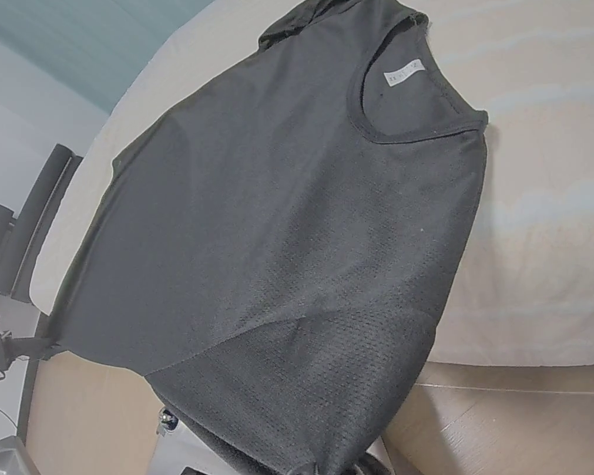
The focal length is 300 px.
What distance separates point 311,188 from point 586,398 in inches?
20.41

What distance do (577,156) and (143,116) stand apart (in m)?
0.822

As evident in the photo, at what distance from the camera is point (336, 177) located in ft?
0.708

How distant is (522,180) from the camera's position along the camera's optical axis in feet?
0.469

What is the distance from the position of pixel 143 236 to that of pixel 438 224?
1.158ft

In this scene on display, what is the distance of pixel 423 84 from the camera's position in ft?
0.701

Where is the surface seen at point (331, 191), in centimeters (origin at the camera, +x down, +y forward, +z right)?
(-3.2, 21.4, 2.3)

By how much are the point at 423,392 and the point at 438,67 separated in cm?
48.5

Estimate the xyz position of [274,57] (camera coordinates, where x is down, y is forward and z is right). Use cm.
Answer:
(-24.3, 39.4, -3.2)

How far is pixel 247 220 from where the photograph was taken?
261mm

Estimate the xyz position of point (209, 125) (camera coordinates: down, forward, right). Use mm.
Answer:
(-151, 401, -115)

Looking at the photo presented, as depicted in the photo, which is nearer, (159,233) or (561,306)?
(561,306)

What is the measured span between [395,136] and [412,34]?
5.56 inches

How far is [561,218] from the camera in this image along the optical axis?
0.416ft

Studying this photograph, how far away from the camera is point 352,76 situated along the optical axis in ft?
0.884

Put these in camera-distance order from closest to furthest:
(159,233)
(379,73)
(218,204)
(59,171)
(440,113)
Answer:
1. (440,113)
2. (379,73)
3. (218,204)
4. (159,233)
5. (59,171)

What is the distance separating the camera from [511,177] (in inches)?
5.79

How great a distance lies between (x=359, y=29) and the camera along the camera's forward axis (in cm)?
31.2

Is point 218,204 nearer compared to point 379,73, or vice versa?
point 379,73

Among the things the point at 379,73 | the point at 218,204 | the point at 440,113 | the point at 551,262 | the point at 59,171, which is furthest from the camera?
the point at 59,171

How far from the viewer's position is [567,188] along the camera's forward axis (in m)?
0.127

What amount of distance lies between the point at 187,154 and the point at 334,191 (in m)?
0.265

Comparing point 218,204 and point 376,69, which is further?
point 218,204
